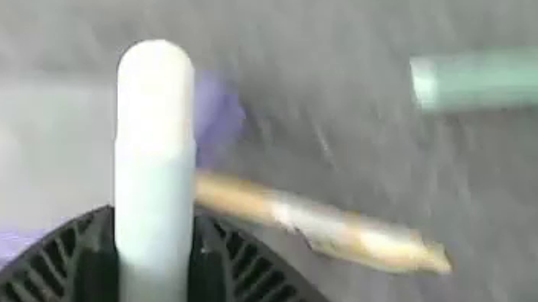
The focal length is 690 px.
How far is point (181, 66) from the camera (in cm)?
11.7
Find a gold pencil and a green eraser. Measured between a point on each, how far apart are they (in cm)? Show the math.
Gold pencil: pixel (350, 237), depth ~ 30.7 cm
Green eraser: pixel (497, 80), depth ~ 32.7 cm
Difference across the image ~ 10.2 cm
Depth difference = 32.7 - 30.7 = 2.0 cm
Straight-line distance = sqrt(difference across the image**2 + depth difference**2) = sqrt(10.2**2 + 2.0**2) = 10.4 cm
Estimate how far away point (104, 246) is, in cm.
11.8
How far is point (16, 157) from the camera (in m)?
0.367
